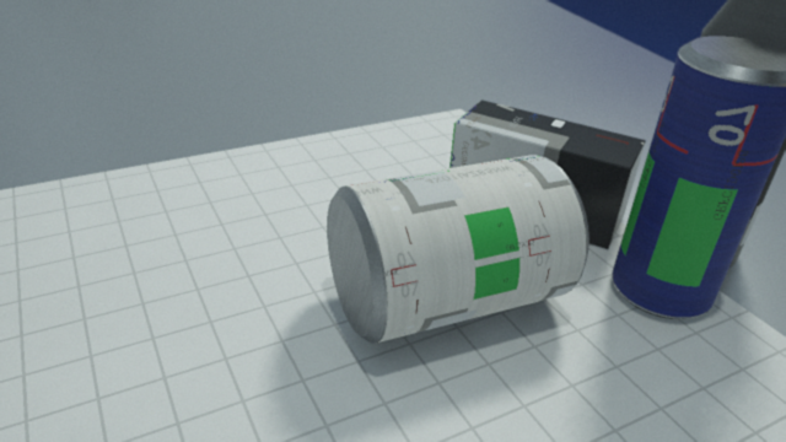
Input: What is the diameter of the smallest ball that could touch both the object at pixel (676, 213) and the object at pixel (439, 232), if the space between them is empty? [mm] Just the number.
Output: 34
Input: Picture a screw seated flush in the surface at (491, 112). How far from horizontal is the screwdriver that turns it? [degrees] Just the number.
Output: 90
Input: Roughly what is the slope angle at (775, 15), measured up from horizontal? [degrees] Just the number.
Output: 66
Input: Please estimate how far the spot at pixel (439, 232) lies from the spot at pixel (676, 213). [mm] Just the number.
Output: 116
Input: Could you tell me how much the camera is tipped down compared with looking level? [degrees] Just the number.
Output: 33
